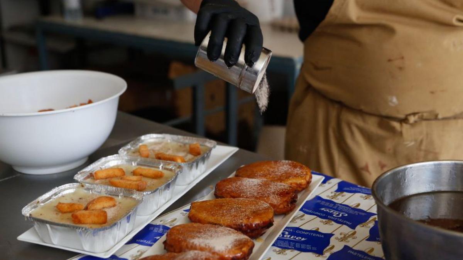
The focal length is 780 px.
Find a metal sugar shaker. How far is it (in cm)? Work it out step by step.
Location: (236, 71)
Opposite edges: (196, 56), (263, 75)
Apparent size = sqrt((263 - 196)**2 + (75 - 56)**2) = 70 px
Physical size ~ 10.1 cm
Depth = focal length * physical size / apparent size = 780 * 10.1 / 70 = 112.5 cm
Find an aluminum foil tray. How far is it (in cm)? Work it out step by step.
Location: (81, 232)
Opposite edges: (26, 218), (134, 223)
Apparent size = sqrt((134 - 26)**2 + (223 - 218)**2) = 108 px
Physical size ~ 14.2 cm
Depth = focal length * physical size / apparent size = 780 * 14.2 / 108 = 102.6 cm
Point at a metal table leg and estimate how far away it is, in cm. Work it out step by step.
Location: (232, 114)
Opposite edges: (231, 84), (233, 145)
Apparent size = sqrt((233 - 231)**2 + (145 - 84)**2) = 61 px
Physical size ~ 19.7 cm
Depth = focal length * physical size / apparent size = 780 * 19.7 / 61 = 251.9 cm
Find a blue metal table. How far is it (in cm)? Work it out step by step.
Location: (175, 49)
Opposite edges: (38, 23), (293, 83)
Apparent size = sqrt((293 - 38)**2 + (83 - 23)**2) = 262 px
Physical size ~ 85.1 cm
Depth = focal length * physical size / apparent size = 780 * 85.1 / 262 = 253.4 cm
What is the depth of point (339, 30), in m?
1.434
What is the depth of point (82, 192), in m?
1.124
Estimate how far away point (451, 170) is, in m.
1.015
